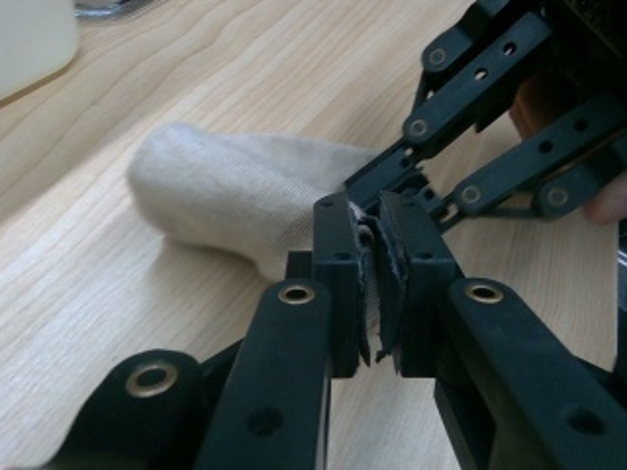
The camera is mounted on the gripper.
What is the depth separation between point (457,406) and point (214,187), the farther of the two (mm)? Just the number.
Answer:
42
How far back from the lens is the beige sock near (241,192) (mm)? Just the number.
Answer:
109
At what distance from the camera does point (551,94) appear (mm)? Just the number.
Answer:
137
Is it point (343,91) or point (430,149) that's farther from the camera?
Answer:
point (343,91)
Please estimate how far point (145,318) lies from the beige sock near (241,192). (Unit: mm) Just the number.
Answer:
55
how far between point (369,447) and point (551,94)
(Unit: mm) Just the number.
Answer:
126
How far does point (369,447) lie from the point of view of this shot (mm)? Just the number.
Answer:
124
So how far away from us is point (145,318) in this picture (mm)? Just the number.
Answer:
133
